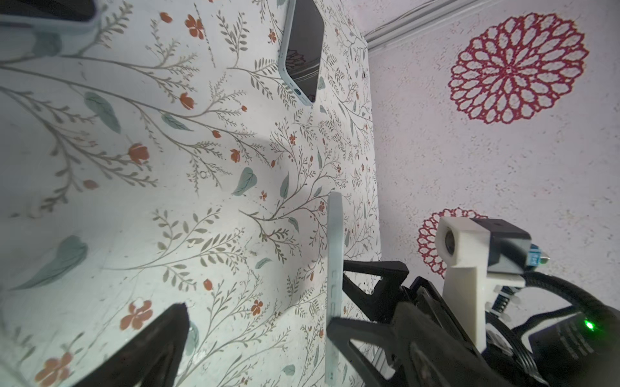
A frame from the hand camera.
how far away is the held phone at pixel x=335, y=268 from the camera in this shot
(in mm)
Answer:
154 mm
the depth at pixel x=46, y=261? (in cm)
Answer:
10.6 cm
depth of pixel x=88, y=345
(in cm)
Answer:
11.6 cm
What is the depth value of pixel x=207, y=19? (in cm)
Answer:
18.8 cm
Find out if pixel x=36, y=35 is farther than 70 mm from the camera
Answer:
yep
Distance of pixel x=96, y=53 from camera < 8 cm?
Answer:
nope
